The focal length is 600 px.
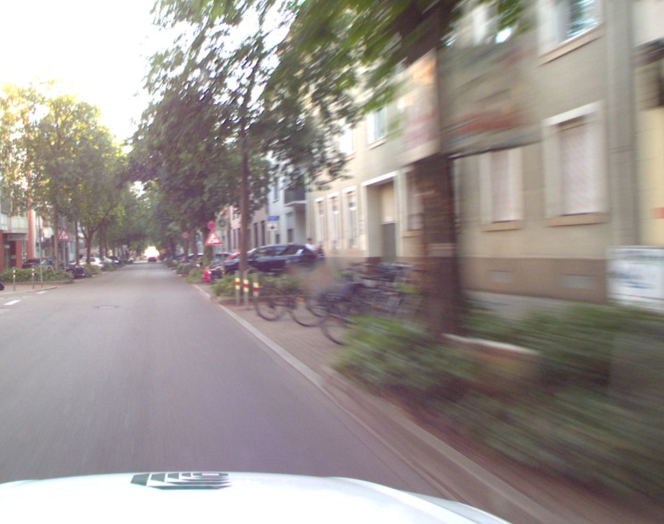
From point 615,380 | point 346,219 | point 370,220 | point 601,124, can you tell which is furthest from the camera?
point 346,219

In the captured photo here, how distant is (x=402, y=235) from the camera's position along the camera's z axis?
21.5 meters

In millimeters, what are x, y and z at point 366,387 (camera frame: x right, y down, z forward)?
(235, 1147, 5813)

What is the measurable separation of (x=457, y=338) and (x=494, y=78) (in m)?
2.10

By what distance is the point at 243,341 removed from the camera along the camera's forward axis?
32.8ft

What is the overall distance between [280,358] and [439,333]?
140 inches

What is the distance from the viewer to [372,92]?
7.24 meters

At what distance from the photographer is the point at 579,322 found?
587 centimetres

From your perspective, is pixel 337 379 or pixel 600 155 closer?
pixel 337 379

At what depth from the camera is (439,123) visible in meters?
5.48

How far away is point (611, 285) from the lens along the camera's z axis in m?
12.7

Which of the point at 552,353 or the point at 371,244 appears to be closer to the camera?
the point at 552,353

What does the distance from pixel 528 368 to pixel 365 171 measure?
19995 mm

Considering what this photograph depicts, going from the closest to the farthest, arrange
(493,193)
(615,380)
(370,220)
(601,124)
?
(615,380)
(601,124)
(493,193)
(370,220)

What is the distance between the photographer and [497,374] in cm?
481

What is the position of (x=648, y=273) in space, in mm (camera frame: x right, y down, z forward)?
(4870, 152, 11487)

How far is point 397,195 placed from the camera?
21687mm

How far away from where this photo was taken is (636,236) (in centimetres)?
1219

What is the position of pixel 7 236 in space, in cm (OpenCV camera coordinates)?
(-2528, -194, 4189)

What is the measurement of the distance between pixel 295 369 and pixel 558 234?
326 inches

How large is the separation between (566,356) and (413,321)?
1270 mm

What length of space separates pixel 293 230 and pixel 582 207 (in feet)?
77.6

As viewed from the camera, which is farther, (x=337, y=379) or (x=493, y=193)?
(x=493, y=193)
